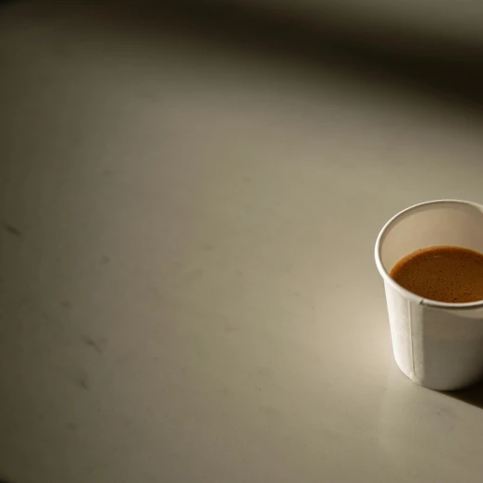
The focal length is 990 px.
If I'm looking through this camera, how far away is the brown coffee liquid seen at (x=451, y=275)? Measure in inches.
16.7
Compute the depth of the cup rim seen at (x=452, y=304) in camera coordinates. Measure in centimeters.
37.9
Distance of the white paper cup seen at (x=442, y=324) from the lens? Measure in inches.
15.3
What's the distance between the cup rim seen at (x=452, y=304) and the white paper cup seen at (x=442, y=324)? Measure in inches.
0.5
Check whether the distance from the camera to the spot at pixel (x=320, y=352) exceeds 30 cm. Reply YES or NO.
YES
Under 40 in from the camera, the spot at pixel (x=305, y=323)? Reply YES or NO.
YES
